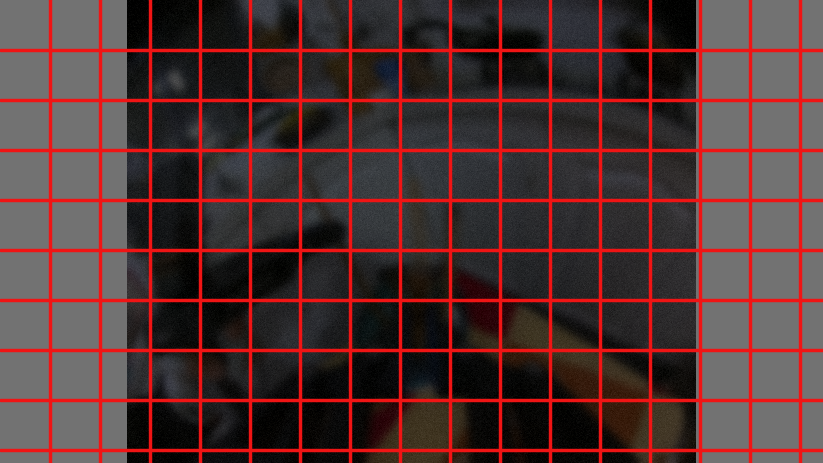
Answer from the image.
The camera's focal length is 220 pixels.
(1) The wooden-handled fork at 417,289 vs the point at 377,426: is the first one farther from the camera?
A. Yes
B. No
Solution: B.
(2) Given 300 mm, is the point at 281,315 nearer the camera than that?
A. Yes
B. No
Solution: B.
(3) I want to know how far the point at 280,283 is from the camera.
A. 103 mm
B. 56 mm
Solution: A.
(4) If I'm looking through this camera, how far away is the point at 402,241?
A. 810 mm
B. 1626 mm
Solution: A.
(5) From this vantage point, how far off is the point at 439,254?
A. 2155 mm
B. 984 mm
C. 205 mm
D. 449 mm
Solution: B.
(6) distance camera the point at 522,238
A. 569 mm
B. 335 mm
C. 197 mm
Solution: A.
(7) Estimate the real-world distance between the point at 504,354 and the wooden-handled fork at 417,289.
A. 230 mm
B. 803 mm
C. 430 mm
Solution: A.
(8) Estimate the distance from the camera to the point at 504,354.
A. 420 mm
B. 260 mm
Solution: B.
